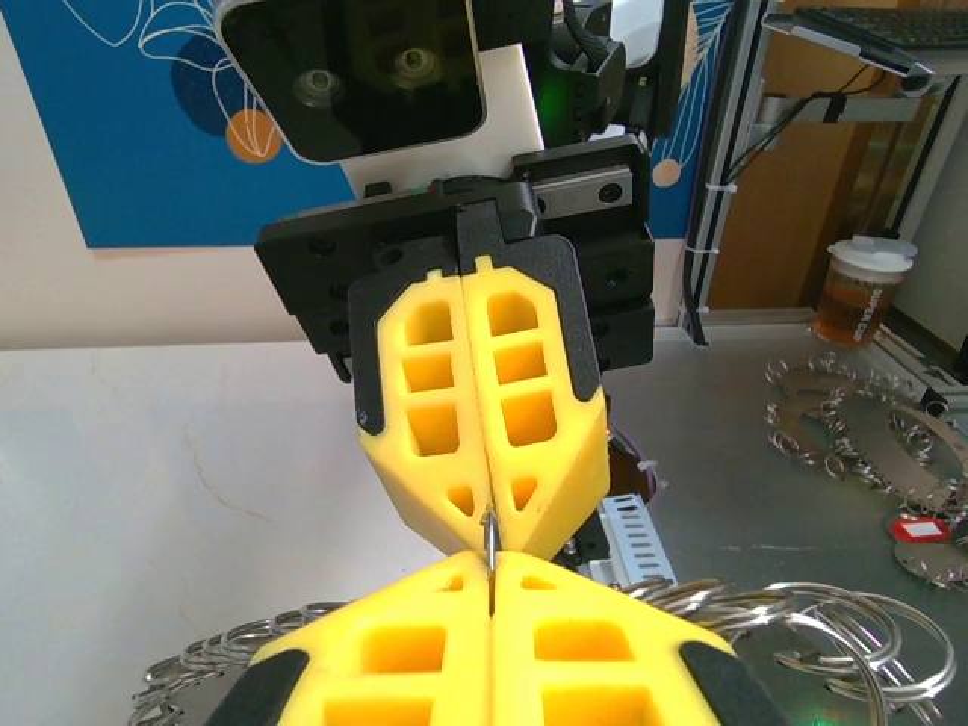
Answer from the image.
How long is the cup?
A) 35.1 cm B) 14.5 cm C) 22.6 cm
B

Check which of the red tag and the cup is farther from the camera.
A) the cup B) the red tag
A

